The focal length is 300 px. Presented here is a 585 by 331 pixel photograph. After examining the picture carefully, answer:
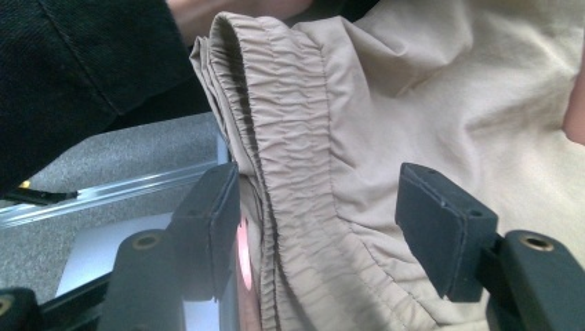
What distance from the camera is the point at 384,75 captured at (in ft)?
0.610

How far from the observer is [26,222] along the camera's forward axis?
40.45 inches

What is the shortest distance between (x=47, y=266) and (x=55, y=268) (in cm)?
3.0

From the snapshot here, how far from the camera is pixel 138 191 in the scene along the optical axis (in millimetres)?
1102

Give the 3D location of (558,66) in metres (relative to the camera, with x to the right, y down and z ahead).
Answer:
(0.175, -0.065, 0.196)

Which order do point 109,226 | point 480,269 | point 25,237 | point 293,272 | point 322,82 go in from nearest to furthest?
point 480,269 → point 293,272 → point 322,82 → point 109,226 → point 25,237

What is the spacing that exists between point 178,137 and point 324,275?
1.238 metres

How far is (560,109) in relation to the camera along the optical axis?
21.6 centimetres

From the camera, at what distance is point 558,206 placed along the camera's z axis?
185 millimetres

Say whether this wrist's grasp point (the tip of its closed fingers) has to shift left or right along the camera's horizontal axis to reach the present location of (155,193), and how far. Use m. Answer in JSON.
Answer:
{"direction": "left", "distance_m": 0.506}

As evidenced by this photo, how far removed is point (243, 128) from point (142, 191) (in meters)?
1.107

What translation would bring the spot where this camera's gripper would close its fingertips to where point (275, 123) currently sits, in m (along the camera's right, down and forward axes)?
(-0.017, -0.027, 0.032)

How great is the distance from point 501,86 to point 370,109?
0.091 m

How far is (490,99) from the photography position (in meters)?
0.192

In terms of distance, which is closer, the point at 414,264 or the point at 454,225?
the point at 454,225

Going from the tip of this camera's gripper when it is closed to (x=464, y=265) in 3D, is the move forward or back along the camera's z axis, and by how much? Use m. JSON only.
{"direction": "back", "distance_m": 0.042}

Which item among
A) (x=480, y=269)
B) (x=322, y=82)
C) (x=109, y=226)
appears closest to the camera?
(x=480, y=269)

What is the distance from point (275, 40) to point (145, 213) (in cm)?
104.3

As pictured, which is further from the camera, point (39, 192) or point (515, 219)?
point (39, 192)

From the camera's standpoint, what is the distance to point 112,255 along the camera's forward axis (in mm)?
203

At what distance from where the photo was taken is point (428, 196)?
81mm

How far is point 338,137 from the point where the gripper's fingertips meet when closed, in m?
0.064

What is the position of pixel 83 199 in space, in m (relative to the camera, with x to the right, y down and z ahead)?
(-0.767, 0.126, 1.094)

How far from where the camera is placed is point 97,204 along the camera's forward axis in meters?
1.071

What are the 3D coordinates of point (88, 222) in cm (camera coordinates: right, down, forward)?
(-69.8, 19.8, 102.3)

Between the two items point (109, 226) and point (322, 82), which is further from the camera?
point (109, 226)

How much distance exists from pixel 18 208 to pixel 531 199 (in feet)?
4.667
